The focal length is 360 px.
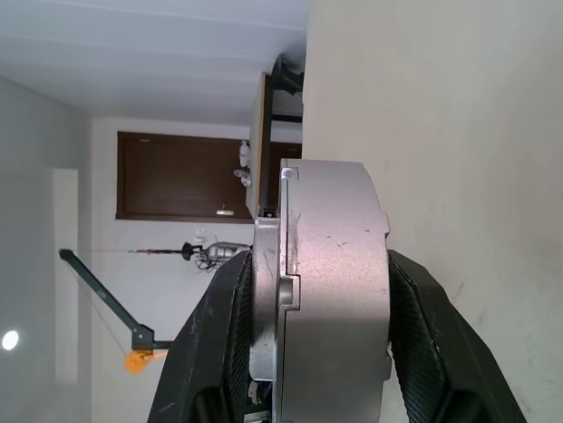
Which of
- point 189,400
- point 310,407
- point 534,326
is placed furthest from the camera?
point 534,326

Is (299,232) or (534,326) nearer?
(299,232)

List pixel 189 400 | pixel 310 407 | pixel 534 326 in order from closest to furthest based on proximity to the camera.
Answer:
1. pixel 189 400
2. pixel 310 407
3. pixel 534 326

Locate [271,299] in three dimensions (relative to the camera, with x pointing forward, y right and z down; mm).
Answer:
(86, -2, 21)

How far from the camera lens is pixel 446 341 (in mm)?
68

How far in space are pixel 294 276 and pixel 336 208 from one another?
0.021 metres

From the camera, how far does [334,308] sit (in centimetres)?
7.7

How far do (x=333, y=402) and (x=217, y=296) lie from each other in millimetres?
35

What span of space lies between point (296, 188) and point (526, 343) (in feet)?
0.460

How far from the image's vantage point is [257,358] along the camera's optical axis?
0.089 meters

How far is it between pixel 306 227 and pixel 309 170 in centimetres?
2.1

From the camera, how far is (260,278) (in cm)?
8.7

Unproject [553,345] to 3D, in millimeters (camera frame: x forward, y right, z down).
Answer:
(148, 112, 55)

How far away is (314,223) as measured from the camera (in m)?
0.085

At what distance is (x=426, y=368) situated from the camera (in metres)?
0.069

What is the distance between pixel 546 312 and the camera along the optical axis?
0.151m

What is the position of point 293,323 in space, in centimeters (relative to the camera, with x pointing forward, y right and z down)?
(7.6, 0.3, 2.4)

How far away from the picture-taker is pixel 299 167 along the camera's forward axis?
101 mm

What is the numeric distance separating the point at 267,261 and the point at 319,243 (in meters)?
0.015

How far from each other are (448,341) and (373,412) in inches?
1.00

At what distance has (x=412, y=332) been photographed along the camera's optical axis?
0.246 feet

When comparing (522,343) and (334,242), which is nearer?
(334,242)
